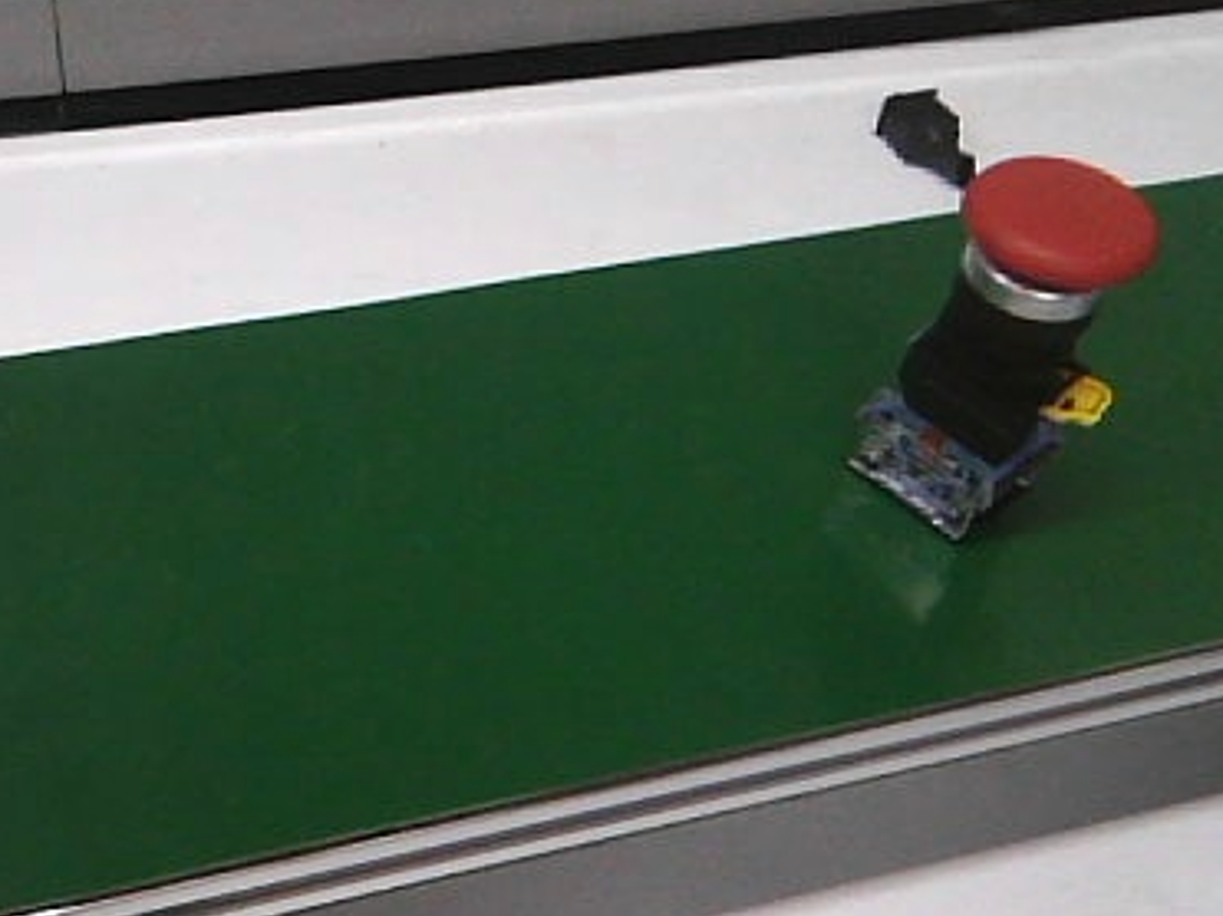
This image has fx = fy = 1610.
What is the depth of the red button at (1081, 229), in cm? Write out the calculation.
Real size ~ 3.7 cm
Edge pixels: (963, 200), (1155, 248)
Apparent size = sqrt((1155 - 963)**2 + (248 - 200)**2) = 198 px
Distance from the camera = focal length * real size / apparent size = 1610 * 3.7 / 198 = 30.1 cm
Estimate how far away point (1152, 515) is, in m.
0.373
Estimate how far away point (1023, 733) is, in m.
0.348
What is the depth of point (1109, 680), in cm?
34.7
